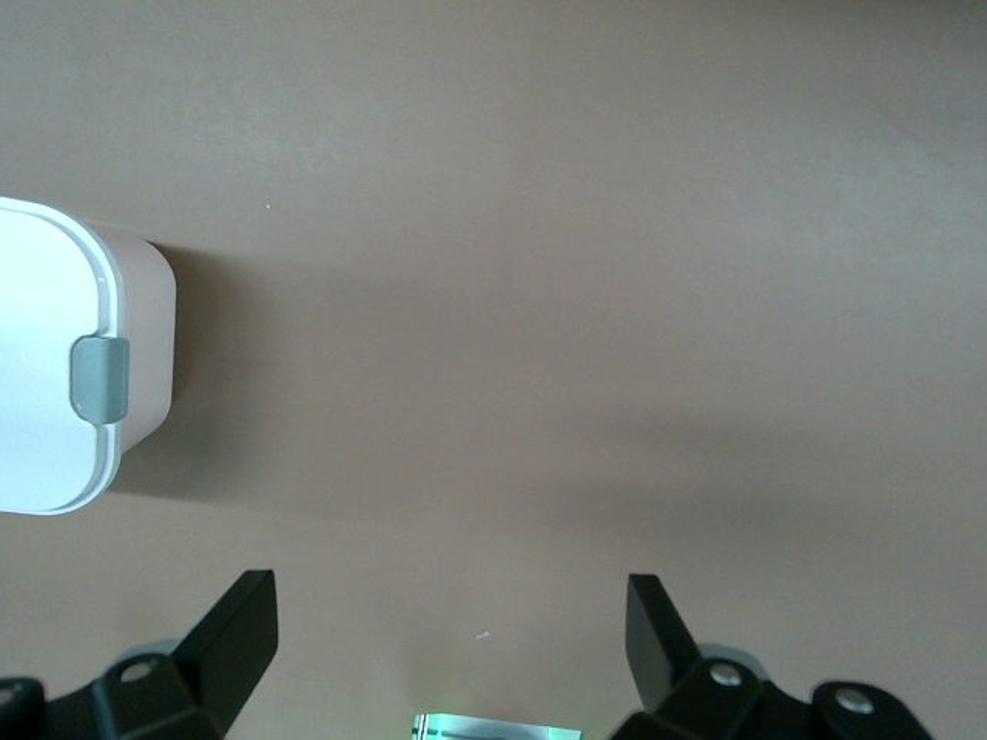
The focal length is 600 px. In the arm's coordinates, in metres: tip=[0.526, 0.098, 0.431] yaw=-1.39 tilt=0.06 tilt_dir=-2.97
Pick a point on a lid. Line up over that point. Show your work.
Lid: at (64, 350)
Going straight down, the gripper lands at: (482, 354)
Gap right in the picture ≈ -0.300 m
Gap up in the picture ≈ 0.031 m
Picture right, in the arm's axes = (cos(yaw), sin(yaw)) = (cos(-1.39), sin(-1.39)) = (0.180, -0.984)
Picture up, in the arm's axes = (-sin(yaw), cos(yaw)) = (0.984, 0.180)
Move = gap right * picture right + gap up * picture up = -0.300 * (0.180, -0.984) + 0.031 * (0.984, 0.180) = (-0.023, 0.301) m
New position = tip + move = (0.526, 0.098) + (-0.023, 0.301) = (0.503, 0.399) m
Distance to move = sqrt((-0.023)^2 + 0.301^2) = 0.302 m
Already lined up (within 0.02 m)? 0.302 >= 0.02, so no
